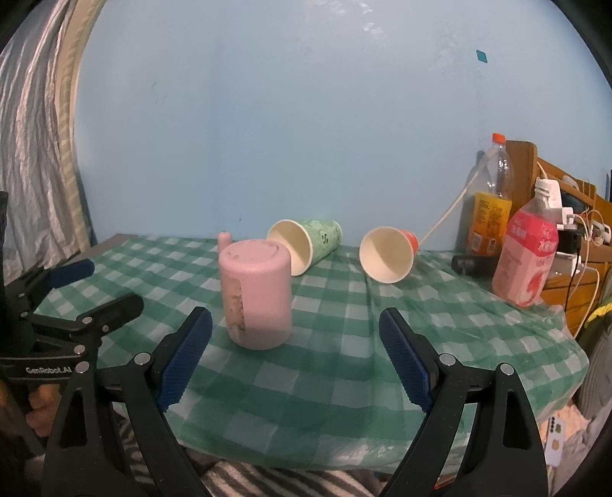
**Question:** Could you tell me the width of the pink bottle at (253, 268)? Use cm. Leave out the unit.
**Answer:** 6.4

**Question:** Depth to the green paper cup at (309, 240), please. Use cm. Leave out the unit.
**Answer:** 32.7

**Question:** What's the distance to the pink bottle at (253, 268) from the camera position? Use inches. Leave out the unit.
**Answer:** 7.5

